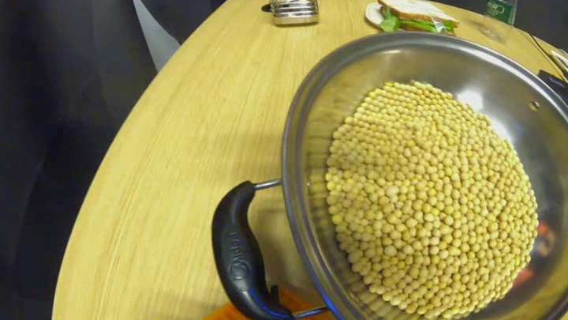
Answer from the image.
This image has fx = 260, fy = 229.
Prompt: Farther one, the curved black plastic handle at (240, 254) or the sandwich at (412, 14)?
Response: the sandwich

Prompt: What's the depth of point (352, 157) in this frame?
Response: around 16.8 centimeters

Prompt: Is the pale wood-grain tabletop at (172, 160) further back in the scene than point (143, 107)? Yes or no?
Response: no

